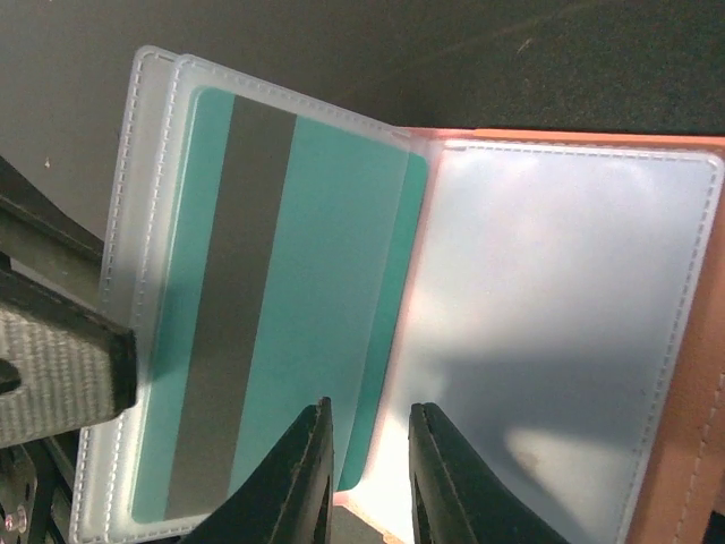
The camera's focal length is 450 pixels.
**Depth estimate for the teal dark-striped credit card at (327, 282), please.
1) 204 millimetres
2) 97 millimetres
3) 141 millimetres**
2) 97 millimetres

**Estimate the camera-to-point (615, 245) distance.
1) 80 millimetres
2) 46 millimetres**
1) 80 millimetres

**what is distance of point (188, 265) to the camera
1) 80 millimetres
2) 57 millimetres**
1) 80 millimetres

